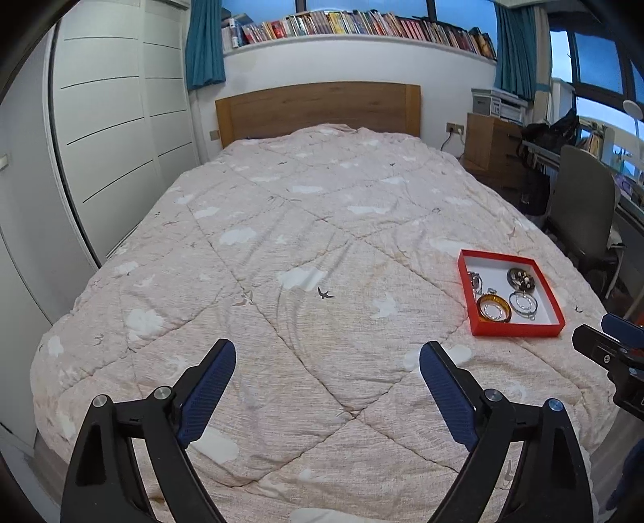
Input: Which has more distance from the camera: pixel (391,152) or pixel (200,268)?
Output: pixel (391,152)
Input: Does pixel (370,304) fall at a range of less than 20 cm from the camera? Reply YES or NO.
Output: NO
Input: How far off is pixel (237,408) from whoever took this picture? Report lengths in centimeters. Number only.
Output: 29.1
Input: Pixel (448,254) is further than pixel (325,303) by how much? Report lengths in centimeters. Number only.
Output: 8.6
